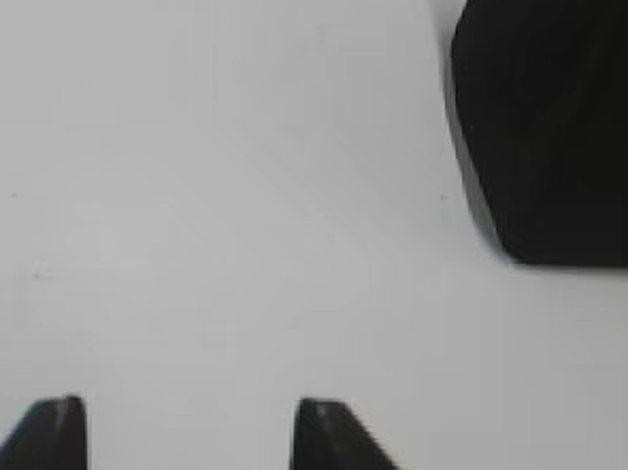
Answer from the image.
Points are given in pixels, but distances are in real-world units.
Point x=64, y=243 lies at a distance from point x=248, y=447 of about 10.6 centimeters.
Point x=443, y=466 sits 35.7 centimeters from the camera.
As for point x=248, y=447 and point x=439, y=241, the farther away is point x=439, y=241.
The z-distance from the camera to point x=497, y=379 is 38.2 centimeters.
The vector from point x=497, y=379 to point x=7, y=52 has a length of 24.8 centimeters.
